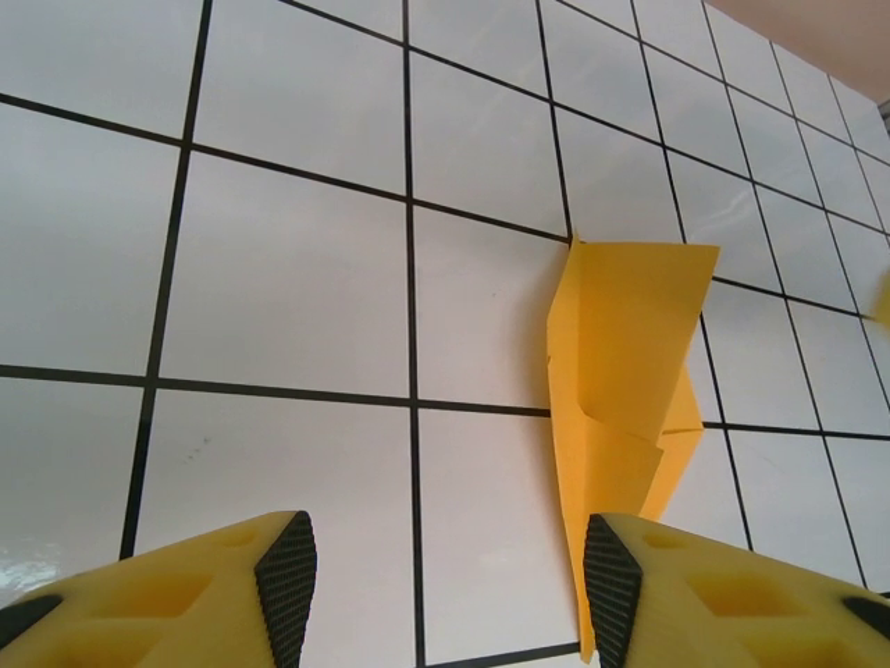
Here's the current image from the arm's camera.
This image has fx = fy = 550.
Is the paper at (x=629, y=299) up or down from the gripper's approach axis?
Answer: The gripper should go down.
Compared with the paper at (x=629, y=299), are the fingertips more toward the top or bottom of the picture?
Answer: The fingertips are closer to the bottom edge than the paper at (x=629, y=299).
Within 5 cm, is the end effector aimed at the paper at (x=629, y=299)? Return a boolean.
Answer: False
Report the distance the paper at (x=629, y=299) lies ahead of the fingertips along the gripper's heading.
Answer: Close to 18.3 cm.
